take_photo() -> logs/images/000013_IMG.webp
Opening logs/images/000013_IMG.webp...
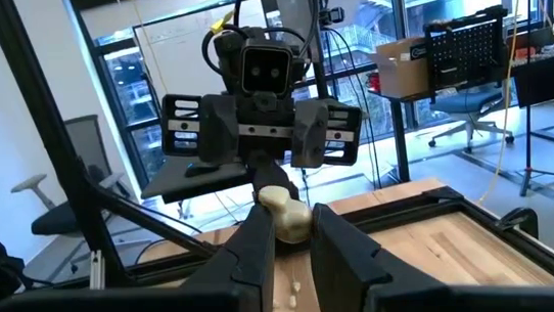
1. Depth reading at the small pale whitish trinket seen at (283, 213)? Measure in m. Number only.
0.10
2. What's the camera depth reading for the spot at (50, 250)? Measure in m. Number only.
2.98
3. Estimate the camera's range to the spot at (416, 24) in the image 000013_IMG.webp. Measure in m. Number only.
3.45
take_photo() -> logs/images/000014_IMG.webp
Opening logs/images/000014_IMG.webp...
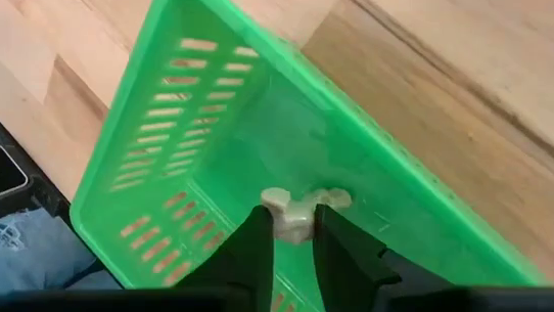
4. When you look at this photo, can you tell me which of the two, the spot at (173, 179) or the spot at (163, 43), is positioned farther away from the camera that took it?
spot at (173, 179)
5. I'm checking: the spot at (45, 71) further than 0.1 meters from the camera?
Yes
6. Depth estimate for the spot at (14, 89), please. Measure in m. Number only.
0.22
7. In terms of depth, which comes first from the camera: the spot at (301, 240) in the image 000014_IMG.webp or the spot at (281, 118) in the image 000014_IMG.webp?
spot at (301, 240) in the image 000014_IMG.webp
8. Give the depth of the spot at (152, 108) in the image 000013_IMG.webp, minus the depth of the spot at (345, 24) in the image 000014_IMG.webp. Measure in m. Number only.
3.35
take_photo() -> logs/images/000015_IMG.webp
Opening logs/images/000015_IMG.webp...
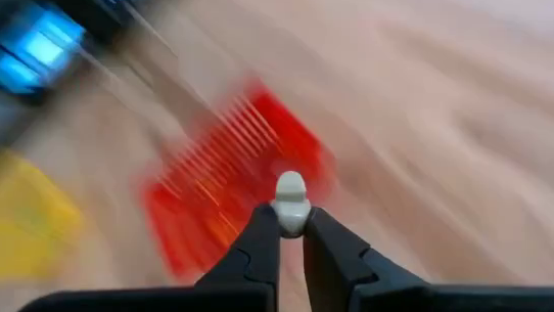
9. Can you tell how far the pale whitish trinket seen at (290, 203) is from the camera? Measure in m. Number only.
0.10
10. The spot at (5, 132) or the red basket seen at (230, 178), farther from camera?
spot at (5, 132)
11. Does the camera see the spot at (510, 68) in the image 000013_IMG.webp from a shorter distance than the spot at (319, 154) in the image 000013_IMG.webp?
No
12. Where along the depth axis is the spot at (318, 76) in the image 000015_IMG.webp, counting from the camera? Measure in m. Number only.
0.35
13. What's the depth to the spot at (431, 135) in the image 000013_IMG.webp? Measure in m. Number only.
3.52
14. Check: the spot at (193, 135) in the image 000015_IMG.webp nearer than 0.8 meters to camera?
Yes
